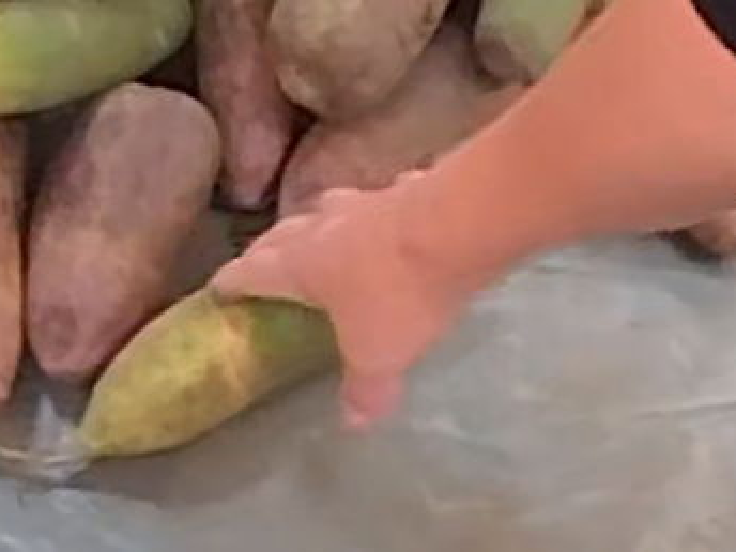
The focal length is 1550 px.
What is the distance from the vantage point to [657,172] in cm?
45.7

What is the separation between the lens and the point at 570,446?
73.2 centimetres

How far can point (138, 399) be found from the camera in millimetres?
664

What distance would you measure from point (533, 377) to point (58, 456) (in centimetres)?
22.5

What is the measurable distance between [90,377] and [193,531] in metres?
0.086

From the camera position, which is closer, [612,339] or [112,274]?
[112,274]

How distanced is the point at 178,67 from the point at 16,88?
0.330 ft

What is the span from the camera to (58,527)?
67.9 centimetres

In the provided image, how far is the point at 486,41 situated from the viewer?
761mm

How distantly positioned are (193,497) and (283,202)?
0.153 meters

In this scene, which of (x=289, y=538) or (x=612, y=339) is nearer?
(x=289, y=538)

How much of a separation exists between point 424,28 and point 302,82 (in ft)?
0.210

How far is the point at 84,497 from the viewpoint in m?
0.684

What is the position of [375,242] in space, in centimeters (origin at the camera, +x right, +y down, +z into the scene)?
(0.2, -1.2, 56.5)

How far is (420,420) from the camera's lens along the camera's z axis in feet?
2.389

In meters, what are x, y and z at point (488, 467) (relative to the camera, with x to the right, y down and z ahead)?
(0.054, 0.087, 0.722)

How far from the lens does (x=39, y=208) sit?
0.701 meters

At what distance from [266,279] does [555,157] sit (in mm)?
197

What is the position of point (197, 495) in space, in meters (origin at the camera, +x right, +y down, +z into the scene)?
(-0.076, 0.099, 0.694)

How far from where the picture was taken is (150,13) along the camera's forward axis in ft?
2.461
